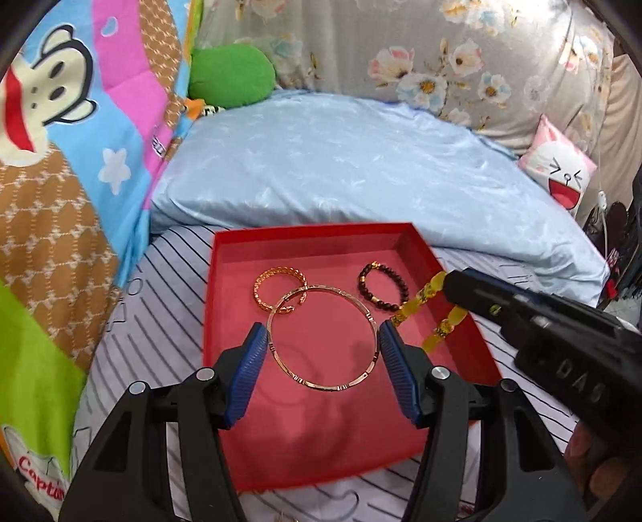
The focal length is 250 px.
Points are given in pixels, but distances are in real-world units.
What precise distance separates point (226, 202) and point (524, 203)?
711 mm

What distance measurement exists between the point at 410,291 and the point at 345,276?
0.081 metres

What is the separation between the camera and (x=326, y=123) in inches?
23.28

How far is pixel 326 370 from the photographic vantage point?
0.679ft

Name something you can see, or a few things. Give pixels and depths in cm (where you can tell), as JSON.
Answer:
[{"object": "small gold chain bracelet", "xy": [277, 289]}, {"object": "floral cushion", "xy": [441, 52]}, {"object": "red tray", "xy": [345, 434], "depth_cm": 16.7}, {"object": "dark beaded bracelet", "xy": [383, 289]}, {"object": "thin gold bangle", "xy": [321, 357]}, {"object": "pale blue pillow", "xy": [341, 169], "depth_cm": 40.1}]

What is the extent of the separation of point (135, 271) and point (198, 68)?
0.706 m

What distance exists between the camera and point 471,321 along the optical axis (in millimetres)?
202

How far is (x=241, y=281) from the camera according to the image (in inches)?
10.31

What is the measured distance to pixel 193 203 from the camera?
1.007 ft

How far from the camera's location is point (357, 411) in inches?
7.18

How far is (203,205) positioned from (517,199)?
2.370ft

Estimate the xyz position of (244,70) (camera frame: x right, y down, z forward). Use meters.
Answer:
(-0.262, -0.651, 0.628)

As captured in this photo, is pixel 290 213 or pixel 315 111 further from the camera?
pixel 315 111

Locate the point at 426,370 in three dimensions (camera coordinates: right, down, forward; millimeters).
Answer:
(38, 39, 77)

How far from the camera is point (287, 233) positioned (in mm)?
269

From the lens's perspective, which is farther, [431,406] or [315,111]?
[315,111]

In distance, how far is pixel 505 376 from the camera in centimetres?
20.5

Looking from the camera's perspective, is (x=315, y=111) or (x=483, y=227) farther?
(x=315, y=111)
